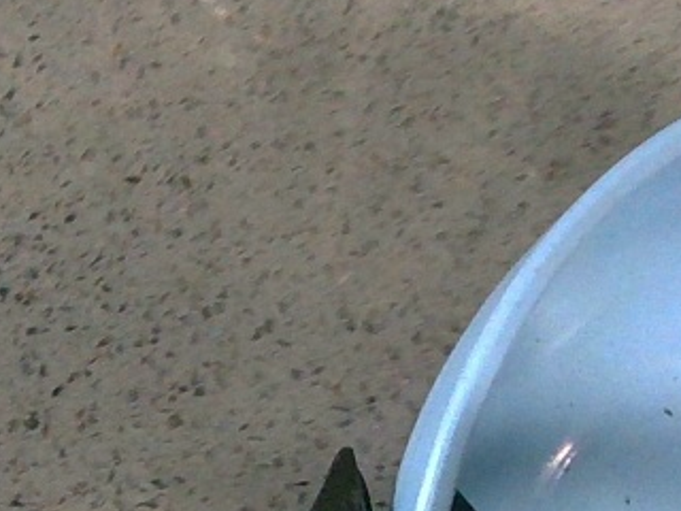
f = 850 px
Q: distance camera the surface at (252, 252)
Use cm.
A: Around 18.5 cm.
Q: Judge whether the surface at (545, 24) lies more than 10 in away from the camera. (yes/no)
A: no
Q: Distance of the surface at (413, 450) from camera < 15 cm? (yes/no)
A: yes
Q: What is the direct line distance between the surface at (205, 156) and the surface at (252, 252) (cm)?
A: I get 2.5 cm.
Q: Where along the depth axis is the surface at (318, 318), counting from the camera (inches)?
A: 7.2 in, roughly.
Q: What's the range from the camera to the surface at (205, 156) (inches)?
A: I'd say 7.5 in.
